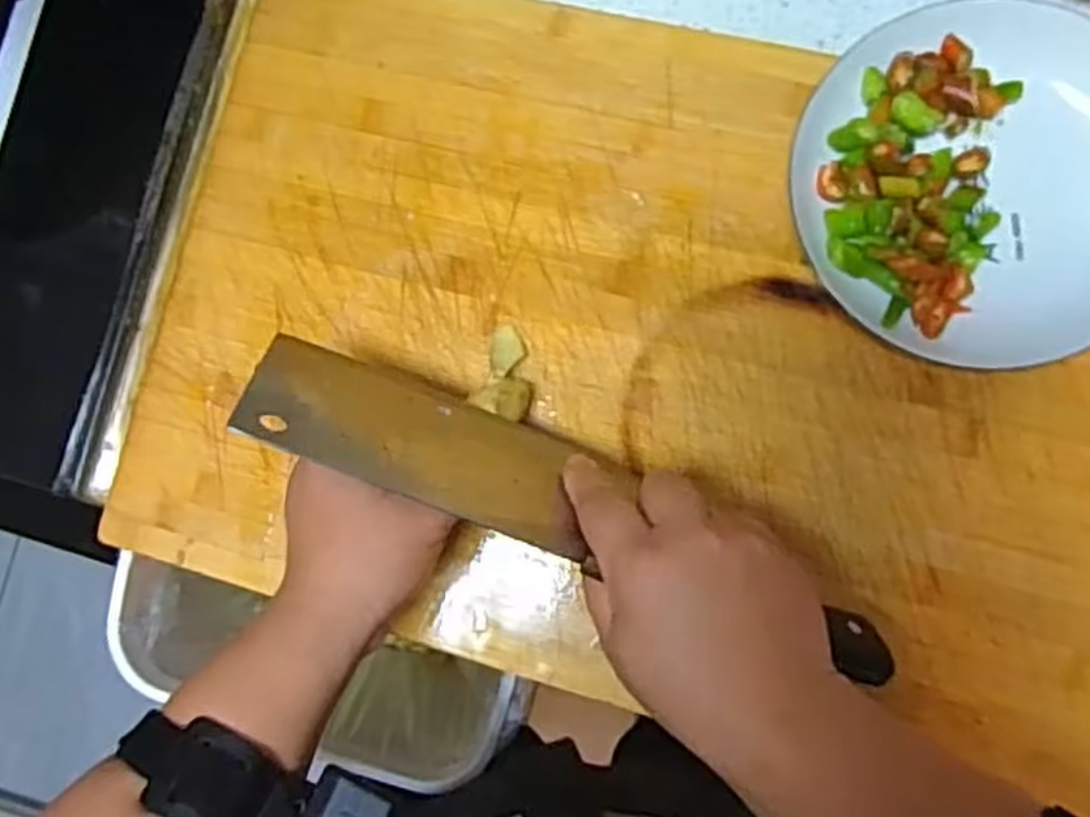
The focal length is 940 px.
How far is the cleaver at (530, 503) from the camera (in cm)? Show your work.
Opposite edges: (245, 382), (888, 645)
Real span ≈ 30.1 cm
Apparent span = √((888 - 245)² + (645 - 382)²) = 695 px
Distance from the camera = focal length × real span / apparent span = 940 × 30.1 / 695 = 40.7 cm
